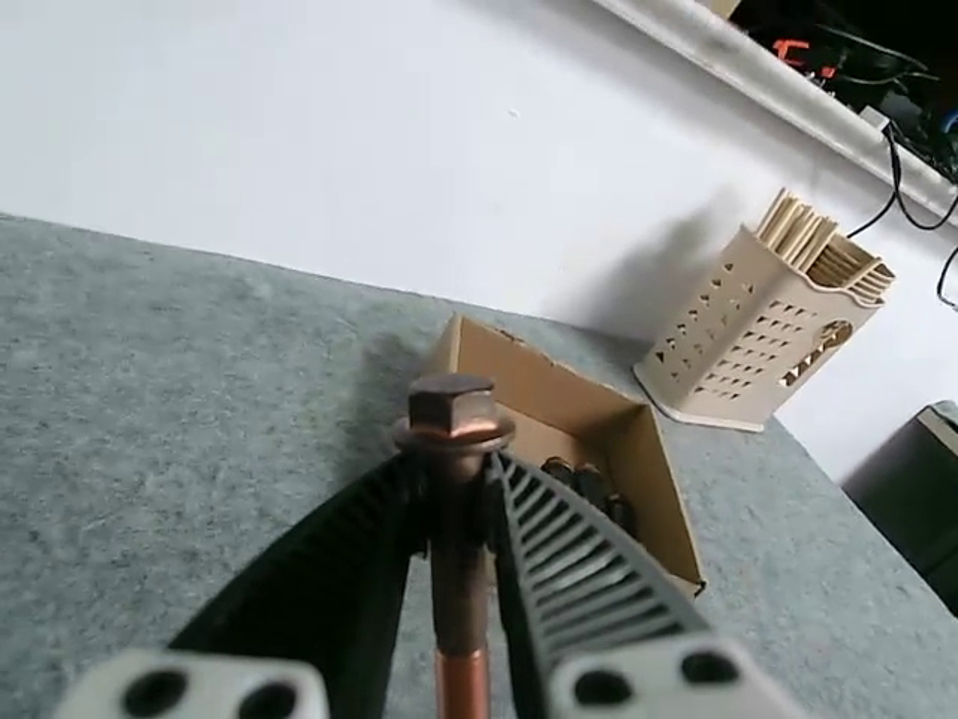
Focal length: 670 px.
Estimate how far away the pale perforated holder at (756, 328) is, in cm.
56.5
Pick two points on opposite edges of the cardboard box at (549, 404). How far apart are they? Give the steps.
True size ≈ 17.6 cm
Edge pixels: (448, 323), (684, 512)
Size in pixels = √((684 - 448)² + (512 - 323)²) = 302 px
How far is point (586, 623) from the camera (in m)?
0.084
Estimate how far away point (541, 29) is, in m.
0.420
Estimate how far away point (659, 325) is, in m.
0.675
